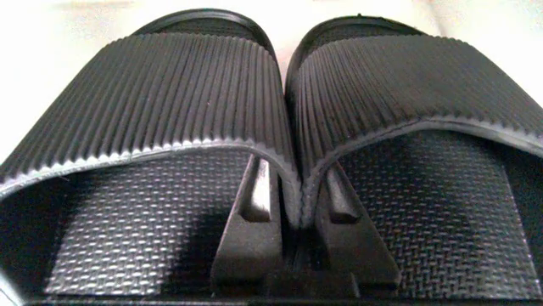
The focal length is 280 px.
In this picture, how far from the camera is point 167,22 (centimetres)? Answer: 15.5 centimetres from the camera.
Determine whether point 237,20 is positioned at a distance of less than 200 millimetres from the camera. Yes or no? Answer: Yes.
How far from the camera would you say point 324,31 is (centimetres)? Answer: Estimated at 15.4 centimetres.
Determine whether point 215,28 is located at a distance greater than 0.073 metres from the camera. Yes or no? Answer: Yes.
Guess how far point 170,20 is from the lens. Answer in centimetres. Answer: Looks like 15.6 centimetres.
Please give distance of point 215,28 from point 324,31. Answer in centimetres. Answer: It comes to 6.2 centimetres.
